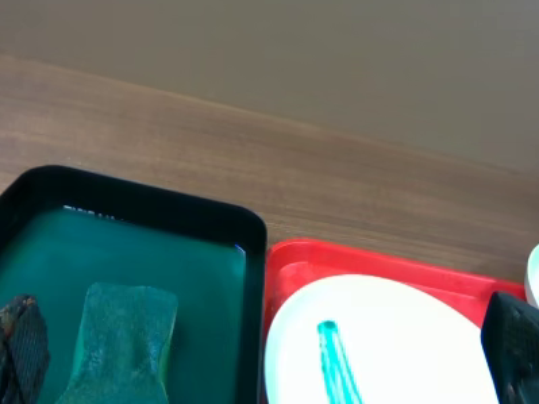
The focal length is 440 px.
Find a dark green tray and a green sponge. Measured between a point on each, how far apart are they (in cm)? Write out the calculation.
Dark green tray: pixel (80, 229), depth ≈ 33.4 cm
Green sponge: pixel (127, 316), depth ≈ 24.9 cm
Difference across the image ≈ 7.3 cm
Depth difference = 33.4 − 24.9 = 8.5 cm
Total distance = √(difference across the image² + depth difference²) = √(7.3² + 8.5²) = 11.2 cm
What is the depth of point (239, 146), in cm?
51.6
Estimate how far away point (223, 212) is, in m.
0.346
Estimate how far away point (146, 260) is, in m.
0.326
